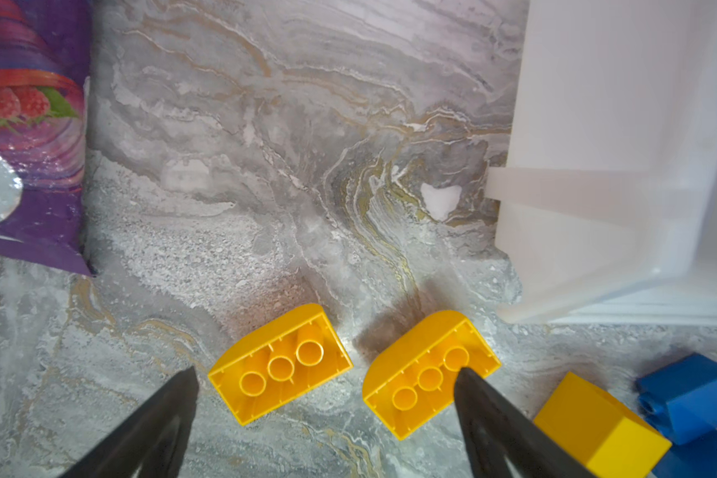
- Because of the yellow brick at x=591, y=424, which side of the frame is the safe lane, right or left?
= left
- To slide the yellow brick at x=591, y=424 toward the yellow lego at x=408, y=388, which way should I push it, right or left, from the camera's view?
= left
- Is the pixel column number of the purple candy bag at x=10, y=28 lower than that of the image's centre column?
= yes
